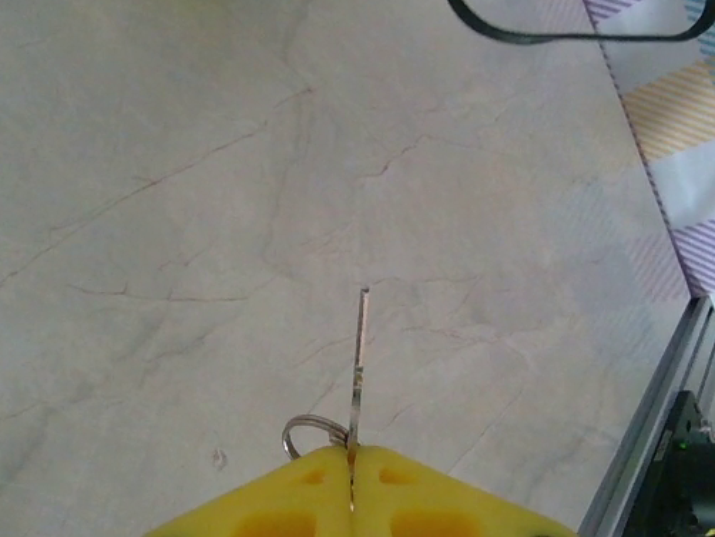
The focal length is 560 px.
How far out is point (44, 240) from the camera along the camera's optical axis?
6.19 inches

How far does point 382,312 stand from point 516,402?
115mm

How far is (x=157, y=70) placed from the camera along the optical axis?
0.197 metres

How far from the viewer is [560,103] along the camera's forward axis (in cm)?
47.9

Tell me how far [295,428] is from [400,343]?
7.2 cm

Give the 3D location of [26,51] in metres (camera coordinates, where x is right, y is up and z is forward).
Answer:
(-0.100, 0.065, 0.165)

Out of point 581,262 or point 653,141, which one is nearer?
point 581,262

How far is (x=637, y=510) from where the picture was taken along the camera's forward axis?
1.266 feet

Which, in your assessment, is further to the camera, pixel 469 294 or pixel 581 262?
pixel 581 262

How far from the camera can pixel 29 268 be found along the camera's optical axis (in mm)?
153

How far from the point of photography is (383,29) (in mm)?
309

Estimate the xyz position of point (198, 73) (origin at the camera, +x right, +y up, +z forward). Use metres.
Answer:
(-0.060, 0.074, 0.210)

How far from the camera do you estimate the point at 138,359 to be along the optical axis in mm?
169

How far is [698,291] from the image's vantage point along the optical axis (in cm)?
69.2

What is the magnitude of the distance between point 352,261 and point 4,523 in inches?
6.10

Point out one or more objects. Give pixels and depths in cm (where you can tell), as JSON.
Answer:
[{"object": "slender grey metal key", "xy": [359, 366]}, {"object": "rail", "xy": [641, 423], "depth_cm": 44.4}]

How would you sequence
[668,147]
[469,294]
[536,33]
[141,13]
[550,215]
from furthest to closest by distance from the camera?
[668,147], [536,33], [550,215], [469,294], [141,13]

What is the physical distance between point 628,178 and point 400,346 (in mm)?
420
